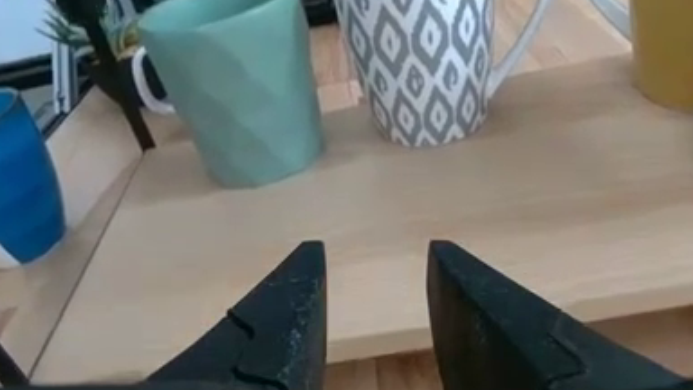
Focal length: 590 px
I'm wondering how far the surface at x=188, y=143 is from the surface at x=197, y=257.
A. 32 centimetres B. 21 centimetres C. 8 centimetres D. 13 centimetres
D.
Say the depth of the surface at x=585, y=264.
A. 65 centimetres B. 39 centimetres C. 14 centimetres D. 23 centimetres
D.
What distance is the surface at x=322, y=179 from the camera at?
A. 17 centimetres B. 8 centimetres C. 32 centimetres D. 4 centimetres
C.
